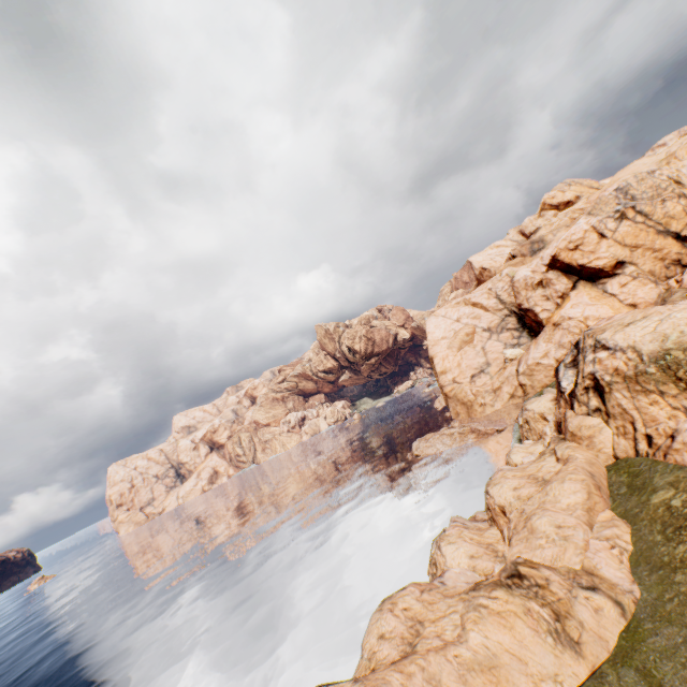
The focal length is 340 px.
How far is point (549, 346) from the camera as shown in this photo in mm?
49875

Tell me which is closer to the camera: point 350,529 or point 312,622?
point 312,622

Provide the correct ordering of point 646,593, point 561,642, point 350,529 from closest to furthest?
point 561,642, point 646,593, point 350,529

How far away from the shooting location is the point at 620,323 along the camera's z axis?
22422 millimetres

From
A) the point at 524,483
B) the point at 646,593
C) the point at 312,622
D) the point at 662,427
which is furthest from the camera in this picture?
the point at 312,622

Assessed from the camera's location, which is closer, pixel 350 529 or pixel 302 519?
pixel 350 529

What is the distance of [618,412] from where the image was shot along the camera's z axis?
20688mm

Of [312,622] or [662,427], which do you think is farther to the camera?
[312,622]

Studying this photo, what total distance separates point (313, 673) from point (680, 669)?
1702 cm

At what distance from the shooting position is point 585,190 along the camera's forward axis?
7394 cm

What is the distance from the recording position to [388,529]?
3158cm

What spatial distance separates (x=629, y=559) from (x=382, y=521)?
75.6 feet

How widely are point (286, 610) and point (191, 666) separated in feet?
24.6

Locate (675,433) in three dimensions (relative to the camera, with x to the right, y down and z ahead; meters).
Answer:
(16.87, 4.55, 17.44)

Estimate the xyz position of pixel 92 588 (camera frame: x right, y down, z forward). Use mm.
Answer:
(-47430, 46414, 65000)

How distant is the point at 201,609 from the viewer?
33844 mm

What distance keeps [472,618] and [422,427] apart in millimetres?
56400

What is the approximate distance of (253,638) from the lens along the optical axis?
81.7ft

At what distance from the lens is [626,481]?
18.5m

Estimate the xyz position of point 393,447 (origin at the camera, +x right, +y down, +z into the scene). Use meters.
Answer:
(9.05, 18.77, 62.25)

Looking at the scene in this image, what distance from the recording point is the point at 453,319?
2717 inches

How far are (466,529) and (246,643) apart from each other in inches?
703

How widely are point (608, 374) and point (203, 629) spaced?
37466 millimetres
